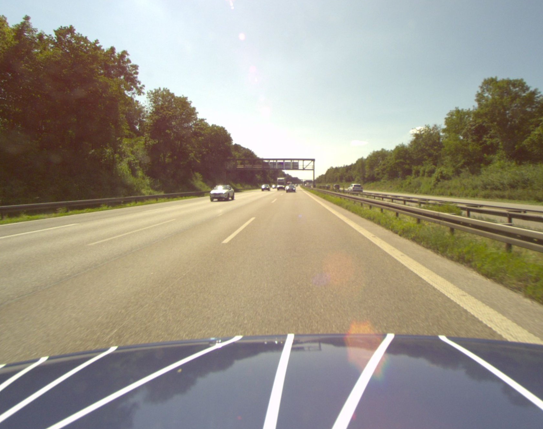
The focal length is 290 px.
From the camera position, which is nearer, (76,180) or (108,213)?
(108,213)

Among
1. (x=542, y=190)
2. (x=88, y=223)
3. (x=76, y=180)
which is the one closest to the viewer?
(x=88, y=223)

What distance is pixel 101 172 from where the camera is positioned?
104 feet

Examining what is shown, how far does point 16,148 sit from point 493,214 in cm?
2848

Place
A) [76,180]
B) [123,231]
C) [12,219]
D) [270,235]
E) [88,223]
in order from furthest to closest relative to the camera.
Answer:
1. [76,180]
2. [12,219]
3. [88,223]
4. [123,231]
5. [270,235]

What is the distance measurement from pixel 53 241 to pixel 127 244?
9.61 feet

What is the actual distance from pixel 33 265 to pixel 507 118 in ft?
178

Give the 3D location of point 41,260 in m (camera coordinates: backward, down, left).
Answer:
(-7.49, 1.05, 5.38)

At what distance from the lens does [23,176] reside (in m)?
21.8

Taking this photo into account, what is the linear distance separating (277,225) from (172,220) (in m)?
5.82

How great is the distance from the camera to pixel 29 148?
2266 centimetres

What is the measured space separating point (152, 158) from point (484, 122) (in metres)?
53.9

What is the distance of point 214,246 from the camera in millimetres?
8450

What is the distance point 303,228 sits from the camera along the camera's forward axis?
11017 millimetres

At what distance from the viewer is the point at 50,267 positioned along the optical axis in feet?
22.6

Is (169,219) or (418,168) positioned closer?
(169,219)

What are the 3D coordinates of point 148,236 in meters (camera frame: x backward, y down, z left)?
(-10.40, 0.69, 4.12)

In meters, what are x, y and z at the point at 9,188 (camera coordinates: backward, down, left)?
(-20.05, -1.77, 16.69)

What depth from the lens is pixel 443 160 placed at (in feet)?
200

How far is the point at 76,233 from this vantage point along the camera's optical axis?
11649 mm

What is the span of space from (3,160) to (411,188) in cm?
6441

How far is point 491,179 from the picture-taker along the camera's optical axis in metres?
37.2

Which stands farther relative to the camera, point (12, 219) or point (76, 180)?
point (76, 180)
